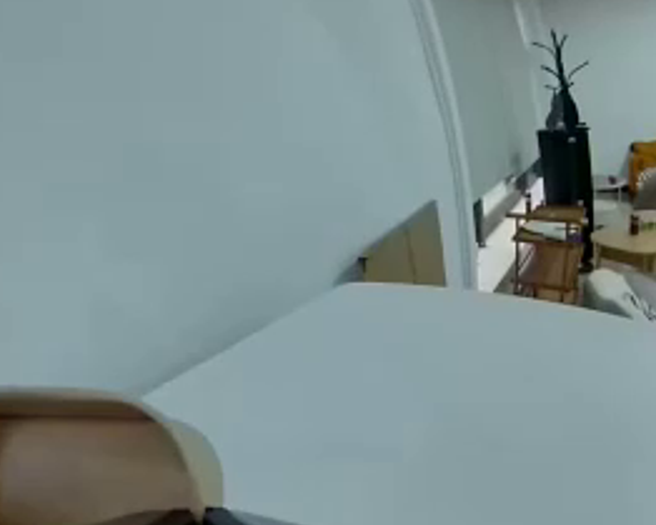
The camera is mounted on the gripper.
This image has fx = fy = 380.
1. what is distance of the container near [41, 466] to the camera
Answer in centimeters.
Approximately 11.0 cm.
2. How far into the scene is the point at [61, 63], counting from the camera in centimeters?
It's about 45.3 cm away.
3. Would the point at [184, 153] be more than 100 cm from the camera in this shot? Answer yes or no.
no
4. Quick check: how far is the container near [41, 466] from the point at [184, 153] in centimeters?
Around 60.6 cm.
